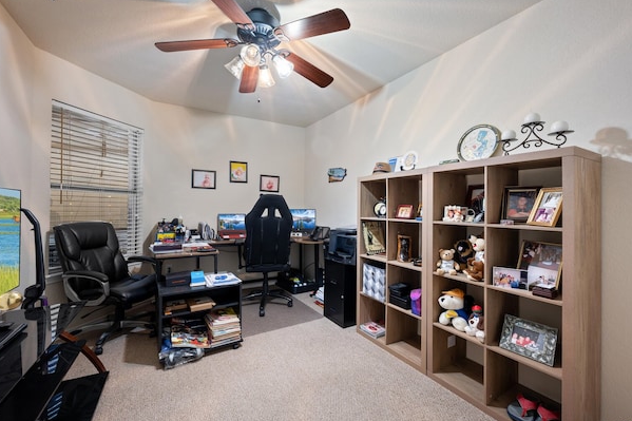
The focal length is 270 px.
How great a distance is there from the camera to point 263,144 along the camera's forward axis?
419 centimetres

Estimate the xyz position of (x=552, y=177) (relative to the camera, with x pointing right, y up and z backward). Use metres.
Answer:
(1.46, 0.20, -1.65)

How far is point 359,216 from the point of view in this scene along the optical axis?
259cm

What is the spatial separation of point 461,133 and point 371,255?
127cm

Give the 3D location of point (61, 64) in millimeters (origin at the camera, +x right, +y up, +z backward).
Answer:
(-2261, 1298, -2480)

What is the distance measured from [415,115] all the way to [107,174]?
10.7ft

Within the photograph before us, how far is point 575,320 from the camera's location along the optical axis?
50.6 inches

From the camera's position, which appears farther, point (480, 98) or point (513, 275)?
point (480, 98)

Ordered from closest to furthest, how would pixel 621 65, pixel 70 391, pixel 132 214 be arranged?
pixel 621 65, pixel 70 391, pixel 132 214

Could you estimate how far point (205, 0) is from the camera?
1.73m

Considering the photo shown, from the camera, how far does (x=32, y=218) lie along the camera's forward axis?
1.64 meters

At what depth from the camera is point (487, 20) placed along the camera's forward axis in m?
1.86

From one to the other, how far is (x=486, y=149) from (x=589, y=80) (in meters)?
0.61

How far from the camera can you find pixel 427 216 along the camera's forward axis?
6.50ft

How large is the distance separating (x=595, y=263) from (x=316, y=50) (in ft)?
7.63

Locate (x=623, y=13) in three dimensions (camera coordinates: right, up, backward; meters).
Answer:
(1.61, 1.03, -1.39)

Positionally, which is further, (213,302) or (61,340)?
(213,302)

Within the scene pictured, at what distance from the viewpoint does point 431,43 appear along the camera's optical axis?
7.02ft

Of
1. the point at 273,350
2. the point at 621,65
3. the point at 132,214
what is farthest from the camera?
the point at 132,214

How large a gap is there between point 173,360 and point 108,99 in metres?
2.67

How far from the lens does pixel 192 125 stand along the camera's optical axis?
366 cm

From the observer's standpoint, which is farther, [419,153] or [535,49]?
[419,153]

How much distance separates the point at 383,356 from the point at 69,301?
2.79 metres
